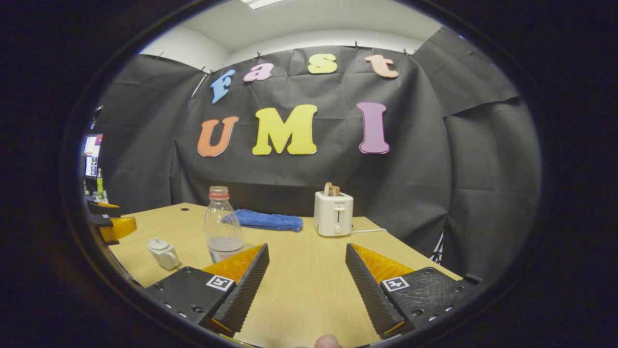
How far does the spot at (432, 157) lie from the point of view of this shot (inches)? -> 22.3 in
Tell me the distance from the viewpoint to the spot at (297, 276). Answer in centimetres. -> 27.6 cm
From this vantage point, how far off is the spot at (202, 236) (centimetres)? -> 40.4 cm
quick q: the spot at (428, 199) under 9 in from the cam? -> nope
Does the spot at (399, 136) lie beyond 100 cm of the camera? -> nope
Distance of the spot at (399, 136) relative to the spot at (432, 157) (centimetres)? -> 20.5 cm
